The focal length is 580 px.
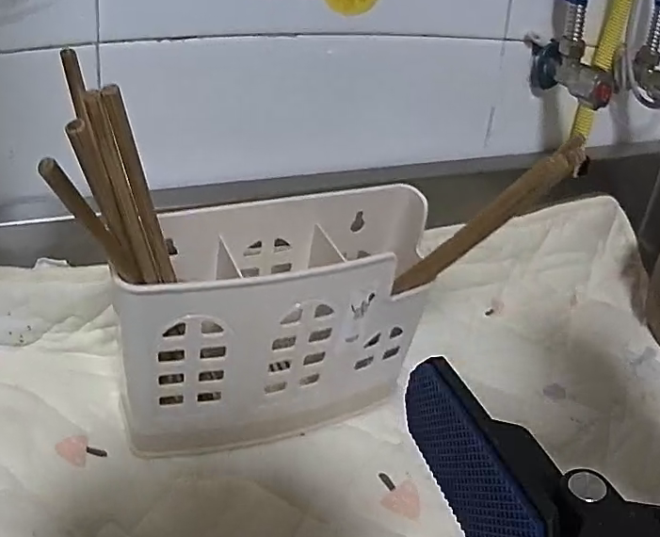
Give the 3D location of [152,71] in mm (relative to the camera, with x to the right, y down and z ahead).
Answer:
(-111, -127, 344)

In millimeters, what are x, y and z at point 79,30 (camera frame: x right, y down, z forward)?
(-148, -145, 308)

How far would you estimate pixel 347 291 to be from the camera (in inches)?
12.27

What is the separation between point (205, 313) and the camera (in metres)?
0.281

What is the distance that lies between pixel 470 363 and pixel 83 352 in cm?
29.7

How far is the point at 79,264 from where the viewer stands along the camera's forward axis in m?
0.360

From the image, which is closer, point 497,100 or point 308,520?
point 308,520

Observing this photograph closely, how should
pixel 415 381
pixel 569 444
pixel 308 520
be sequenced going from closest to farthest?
pixel 415 381 < pixel 308 520 < pixel 569 444

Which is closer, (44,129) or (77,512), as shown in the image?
(77,512)

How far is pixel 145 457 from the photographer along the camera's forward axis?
0.337 metres

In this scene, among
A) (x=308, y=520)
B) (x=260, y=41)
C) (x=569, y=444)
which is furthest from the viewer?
(x=569, y=444)

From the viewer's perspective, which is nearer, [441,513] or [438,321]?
[441,513]

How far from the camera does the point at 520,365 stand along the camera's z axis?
18.21 inches

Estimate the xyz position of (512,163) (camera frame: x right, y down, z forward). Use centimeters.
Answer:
(17.2, -9.0, 51.2)

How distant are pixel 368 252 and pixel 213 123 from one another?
0.138m

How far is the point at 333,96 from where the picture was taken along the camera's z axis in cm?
41.3

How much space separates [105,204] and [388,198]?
20.2cm

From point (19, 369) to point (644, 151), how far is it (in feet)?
2.183

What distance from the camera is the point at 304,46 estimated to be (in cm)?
38.0

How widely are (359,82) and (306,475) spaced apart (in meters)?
0.276

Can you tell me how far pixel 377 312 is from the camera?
34.0 centimetres

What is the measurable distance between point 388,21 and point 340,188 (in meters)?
0.130

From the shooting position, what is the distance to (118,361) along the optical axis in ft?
1.265
